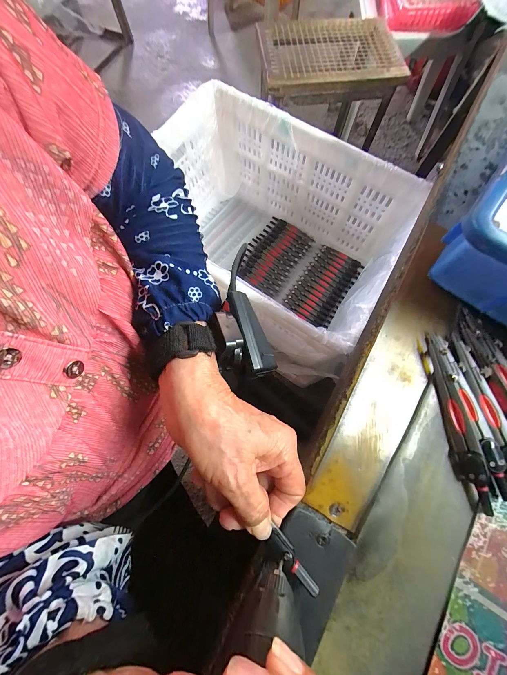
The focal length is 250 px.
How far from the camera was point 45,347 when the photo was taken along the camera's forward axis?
0.149 metres

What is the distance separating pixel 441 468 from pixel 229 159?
0.709m

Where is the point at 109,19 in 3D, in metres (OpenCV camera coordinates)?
(-0.723, -1.595, 1.253)

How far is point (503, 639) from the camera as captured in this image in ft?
0.544

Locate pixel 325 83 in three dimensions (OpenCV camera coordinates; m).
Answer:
(0.160, -0.563, 0.554)

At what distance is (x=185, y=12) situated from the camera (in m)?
1.330

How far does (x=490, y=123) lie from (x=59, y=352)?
0.498m

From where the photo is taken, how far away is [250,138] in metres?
0.515

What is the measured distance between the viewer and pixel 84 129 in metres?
0.154

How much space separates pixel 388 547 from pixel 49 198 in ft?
1.000

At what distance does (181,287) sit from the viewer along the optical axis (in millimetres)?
185

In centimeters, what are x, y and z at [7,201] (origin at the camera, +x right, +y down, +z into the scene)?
(-11.6, -6.4, 11.8)

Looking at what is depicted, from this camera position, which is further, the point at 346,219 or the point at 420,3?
the point at 420,3

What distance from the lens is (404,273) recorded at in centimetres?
24.1

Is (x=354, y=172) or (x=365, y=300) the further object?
(x=354, y=172)

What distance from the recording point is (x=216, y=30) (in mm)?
1345

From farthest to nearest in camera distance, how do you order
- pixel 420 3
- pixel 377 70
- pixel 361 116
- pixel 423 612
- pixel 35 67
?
pixel 361 116, pixel 420 3, pixel 377 70, pixel 423 612, pixel 35 67

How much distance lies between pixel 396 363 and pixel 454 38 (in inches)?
42.83

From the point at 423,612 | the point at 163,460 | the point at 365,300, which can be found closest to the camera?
the point at 423,612

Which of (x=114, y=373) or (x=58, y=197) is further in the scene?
(x=114, y=373)

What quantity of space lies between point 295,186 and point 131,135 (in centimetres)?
44.7

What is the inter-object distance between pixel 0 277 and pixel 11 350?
0.134 ft

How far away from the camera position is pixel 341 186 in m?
0.491
